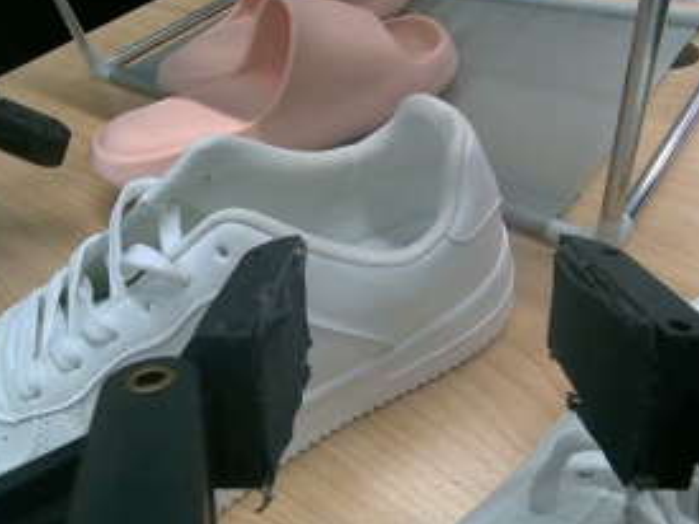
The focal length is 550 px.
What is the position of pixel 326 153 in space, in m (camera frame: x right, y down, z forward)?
(-0.009, -0.046, 0.236)

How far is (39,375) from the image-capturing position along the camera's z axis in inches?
7.50

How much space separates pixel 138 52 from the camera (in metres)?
0.542

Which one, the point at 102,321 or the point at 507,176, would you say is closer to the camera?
the point at 102,321

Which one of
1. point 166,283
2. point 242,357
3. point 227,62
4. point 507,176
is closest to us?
point 242,357

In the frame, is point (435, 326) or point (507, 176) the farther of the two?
point (507, 176)

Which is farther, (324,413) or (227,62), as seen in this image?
(227,62)

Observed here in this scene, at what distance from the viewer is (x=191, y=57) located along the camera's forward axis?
42.8 cm

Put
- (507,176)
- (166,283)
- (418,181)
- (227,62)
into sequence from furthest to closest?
(227,62) > (507,176) > (418,181) > (166,283)

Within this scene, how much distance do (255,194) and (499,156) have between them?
0.171 m

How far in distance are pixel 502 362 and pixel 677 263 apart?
0.335 feet

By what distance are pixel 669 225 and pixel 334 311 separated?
19.2 cm

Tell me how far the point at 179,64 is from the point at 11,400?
0.307 metres

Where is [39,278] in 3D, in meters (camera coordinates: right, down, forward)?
(-0.183, 0.010, 0.339)

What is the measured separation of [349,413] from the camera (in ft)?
0.738

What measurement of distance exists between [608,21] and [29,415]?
454 millimetres

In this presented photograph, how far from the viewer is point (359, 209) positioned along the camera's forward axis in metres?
0.255

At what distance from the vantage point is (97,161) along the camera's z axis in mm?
320

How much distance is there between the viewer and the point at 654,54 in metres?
0.188

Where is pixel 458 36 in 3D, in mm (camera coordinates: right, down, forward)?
(91, -186, 446)

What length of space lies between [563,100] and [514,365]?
0.682 feet

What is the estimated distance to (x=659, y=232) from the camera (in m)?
0.271

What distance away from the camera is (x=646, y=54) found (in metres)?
0.188
